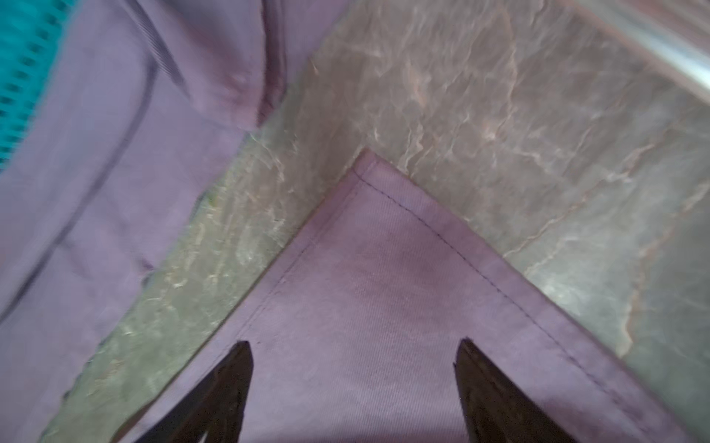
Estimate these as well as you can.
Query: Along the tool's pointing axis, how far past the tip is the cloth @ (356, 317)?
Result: About 1.7 inches along the axis.
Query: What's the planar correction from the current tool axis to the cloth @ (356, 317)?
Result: The gripper should go 0.1 inches right and 1.0 inches down.
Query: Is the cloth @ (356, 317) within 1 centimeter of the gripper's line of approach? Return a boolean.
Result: False
